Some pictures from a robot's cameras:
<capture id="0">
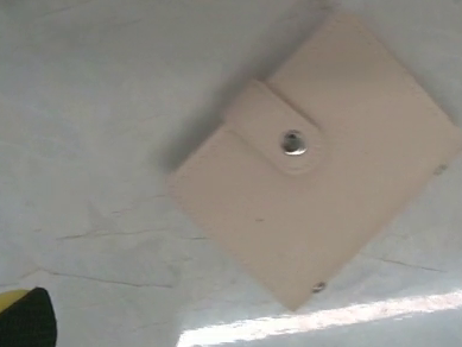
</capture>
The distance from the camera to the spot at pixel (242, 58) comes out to 19.9 cm.
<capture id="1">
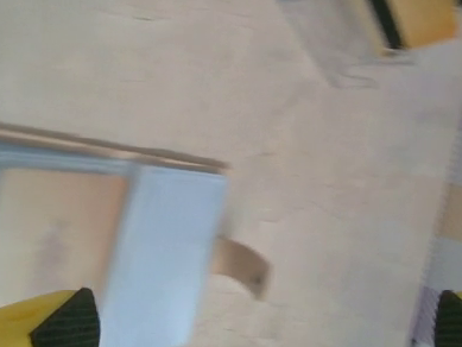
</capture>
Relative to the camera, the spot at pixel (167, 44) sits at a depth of 21.3 cm.
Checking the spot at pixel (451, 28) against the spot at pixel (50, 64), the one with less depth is the spot at pixel (50, 64).
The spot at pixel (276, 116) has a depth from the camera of 29.4 cm.
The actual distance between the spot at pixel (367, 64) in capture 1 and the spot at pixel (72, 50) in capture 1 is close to 26.5 cm.
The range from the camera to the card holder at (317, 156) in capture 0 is 18.6 cm.
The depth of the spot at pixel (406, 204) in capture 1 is 54.5 cm.
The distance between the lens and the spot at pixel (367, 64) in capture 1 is 37.5 cm.
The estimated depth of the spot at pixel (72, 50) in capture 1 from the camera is 18.0 cm.
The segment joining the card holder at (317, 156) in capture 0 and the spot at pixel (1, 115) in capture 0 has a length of 13.7 cm.
